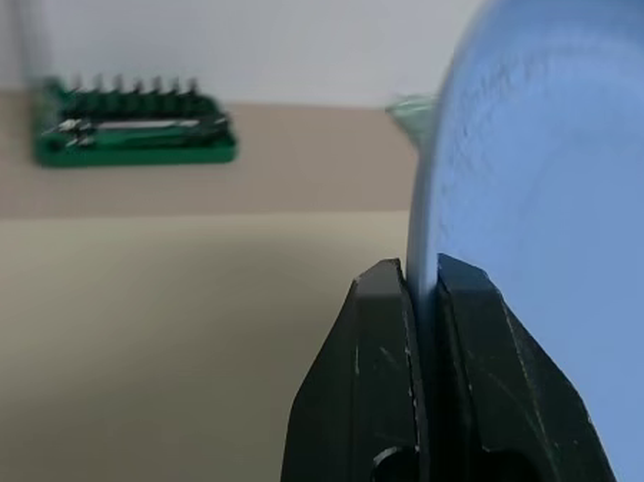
Input: Okay, point (x=564, y=329) versus point (x=118, y=79): which one's closer to the camera? Return JSON.
Output: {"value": "point (x=564, y=329)"}
Input: Which is closer to the camera if you compare point (x=418, y=222) and point (x=623, y=226)? Return JSON.
Output: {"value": "point (x=418, y=222)"}
Input: Which is the closer of the two, point (x=597, y=52) or point (x=179, y=158)? Return JSON.
Output: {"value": "point (x=597, y=52)"}
